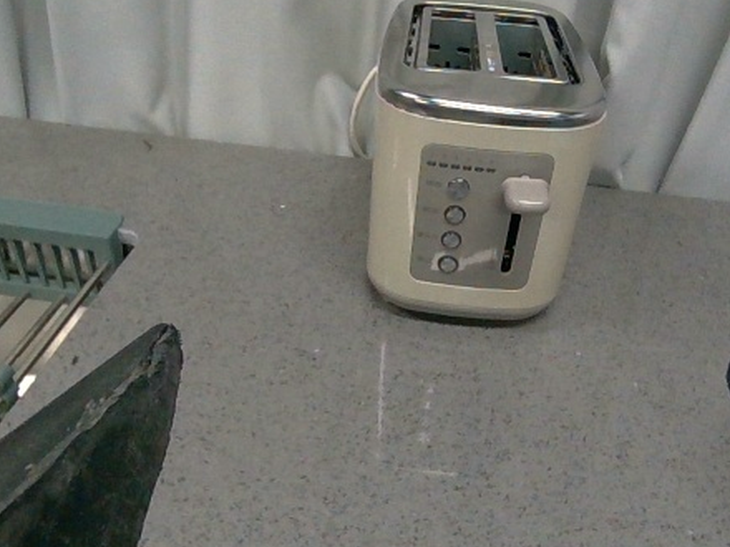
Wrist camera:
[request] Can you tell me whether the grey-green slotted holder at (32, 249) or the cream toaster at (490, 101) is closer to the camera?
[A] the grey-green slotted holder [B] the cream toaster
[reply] [B]
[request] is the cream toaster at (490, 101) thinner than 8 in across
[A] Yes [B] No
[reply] [A]
